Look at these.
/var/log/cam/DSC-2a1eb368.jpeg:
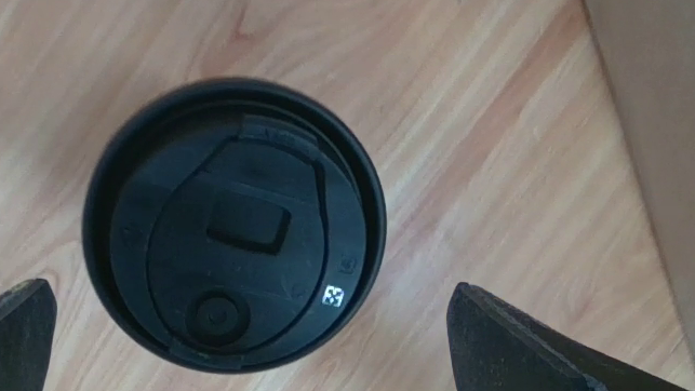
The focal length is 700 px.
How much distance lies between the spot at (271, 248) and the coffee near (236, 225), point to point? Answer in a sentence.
The spot at (271, 248) and the coffee near (236, 225) are 1 centimetre apart.
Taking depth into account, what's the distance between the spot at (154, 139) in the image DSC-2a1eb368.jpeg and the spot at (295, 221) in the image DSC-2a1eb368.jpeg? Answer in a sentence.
Between the spot at (154, 139) in the image DSC-2a1eb368.jpeg and the spot at (295, 221) in the image DSC-2a1eb368.jpeg, the distance is 4 centimetres.
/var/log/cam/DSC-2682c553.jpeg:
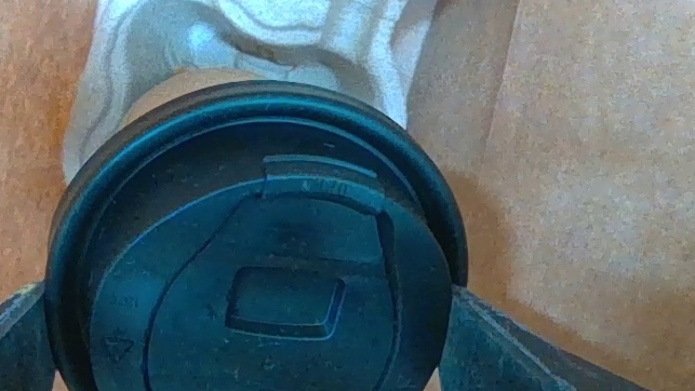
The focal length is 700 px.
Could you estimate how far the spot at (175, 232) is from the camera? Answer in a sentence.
In camera coordinates, the spot at (175, 232) has a depth of 11 centimetres.
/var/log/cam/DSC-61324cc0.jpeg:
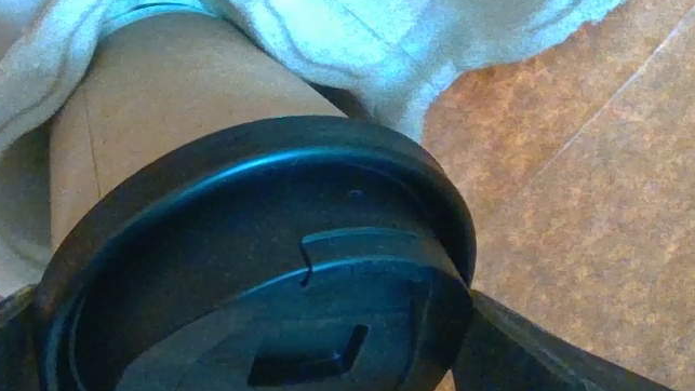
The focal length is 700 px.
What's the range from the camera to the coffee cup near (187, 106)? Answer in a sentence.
The photo places the coffee cup near (187, 106) at a depth of 14 centimetres.
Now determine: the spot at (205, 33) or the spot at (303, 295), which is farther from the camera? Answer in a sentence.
Between the spot at (205, 33) and the spot at (303, 295), the more distant from the lens is the spot at (205, 33).
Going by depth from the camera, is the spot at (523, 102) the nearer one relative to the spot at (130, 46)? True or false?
False.
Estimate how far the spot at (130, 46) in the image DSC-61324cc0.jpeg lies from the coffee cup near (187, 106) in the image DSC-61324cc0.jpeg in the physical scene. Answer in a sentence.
The estimated distance from the spot at (130, 46) in the image DSC-61324cc0.jpeg to the coffee cup near (187, 106) in the image DSC-61324cc0.jpeg is 4 centimetres.
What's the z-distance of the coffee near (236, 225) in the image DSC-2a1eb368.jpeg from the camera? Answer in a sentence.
The estimated depth of the coffee near (236, 225) in the image DSC-2a1eb368.jpeg from the camera is 19 centimetres.
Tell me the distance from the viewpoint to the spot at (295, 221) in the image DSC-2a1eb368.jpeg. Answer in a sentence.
The range from the camera to the spot at (295, 221) in the image DSC-2a1eb368.jpeg is 19 centimetres.
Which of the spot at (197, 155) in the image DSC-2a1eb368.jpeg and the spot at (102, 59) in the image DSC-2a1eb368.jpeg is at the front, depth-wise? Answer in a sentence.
Of the spot at (197, 155) in the image DSC-2a1eb368.jpeg and the spot at (102, 59) in the image DSC-2a1eb368.jpeg, the lower depth value goes to the spot at (197, 155) in the image DSC-2a1eb368.jpeg.
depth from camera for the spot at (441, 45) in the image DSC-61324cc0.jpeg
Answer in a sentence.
The camera sees the spot at (441, 45) in the image DSC-61324cc0.jpeg at a depth of 20 centimetres.
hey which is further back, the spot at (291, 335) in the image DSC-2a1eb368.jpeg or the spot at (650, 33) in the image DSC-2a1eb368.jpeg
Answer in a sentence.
Ranking the spot at (291, 335) in the image DSC-2a1eb368.jpeg and the spot at (650, 33) in the image DSC-2a1eb368.jpeg by depth, the farther comes out as the spot at (650, 33) in the image DSC-2a1eb368.jpeg.
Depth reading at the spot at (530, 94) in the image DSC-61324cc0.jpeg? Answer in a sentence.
The camera is separated from the spot at (530, 94) in the image DSC-61324cc0.jpeg by 22 centimetres.
